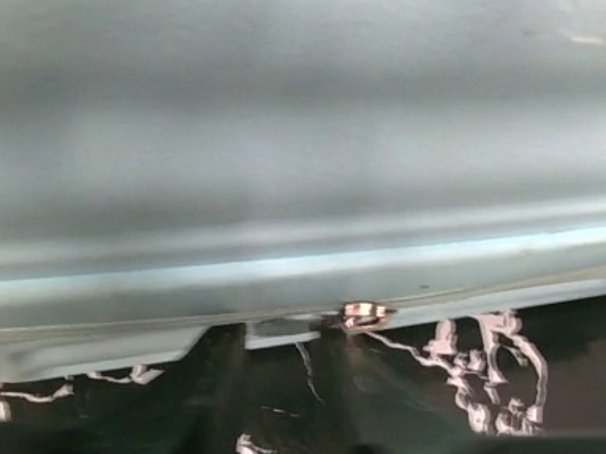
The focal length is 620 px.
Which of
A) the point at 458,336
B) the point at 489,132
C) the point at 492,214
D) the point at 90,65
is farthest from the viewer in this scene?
the point at 458,336

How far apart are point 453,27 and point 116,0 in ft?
0.122

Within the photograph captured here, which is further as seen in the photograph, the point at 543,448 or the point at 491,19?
the point at 491,19

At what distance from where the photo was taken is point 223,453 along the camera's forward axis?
0.273ft

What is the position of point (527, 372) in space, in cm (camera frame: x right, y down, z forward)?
(9.9, 6.4, 27.1)

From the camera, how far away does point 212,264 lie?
0.100 metres

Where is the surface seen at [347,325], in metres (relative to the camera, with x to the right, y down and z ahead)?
(0.009, 0.021, 0.129)

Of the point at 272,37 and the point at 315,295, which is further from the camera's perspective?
the point at 315,295

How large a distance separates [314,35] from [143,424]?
0.172 feet

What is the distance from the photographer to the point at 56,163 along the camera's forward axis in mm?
76

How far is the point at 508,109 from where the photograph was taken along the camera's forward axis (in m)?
0.085

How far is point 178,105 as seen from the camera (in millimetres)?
73

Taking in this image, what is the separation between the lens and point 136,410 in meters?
0.085

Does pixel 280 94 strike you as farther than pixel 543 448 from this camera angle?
Yes

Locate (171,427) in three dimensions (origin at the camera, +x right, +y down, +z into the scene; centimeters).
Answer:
(-1.7, 2.6, 7.8)

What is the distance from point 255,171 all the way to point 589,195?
0.063 meters

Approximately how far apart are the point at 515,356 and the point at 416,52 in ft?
0.749

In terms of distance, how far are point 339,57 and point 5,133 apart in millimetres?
40

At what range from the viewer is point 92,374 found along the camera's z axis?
22.1 centimetres

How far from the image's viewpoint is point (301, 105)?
0.253 feet

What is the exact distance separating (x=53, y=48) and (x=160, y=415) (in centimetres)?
4.9

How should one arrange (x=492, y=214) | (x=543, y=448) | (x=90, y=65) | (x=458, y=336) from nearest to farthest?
(x=543, y=448)
(x=90, y=65)
(x=492, y=214)
(x=458, y=336)

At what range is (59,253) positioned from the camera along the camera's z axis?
0.292 feet
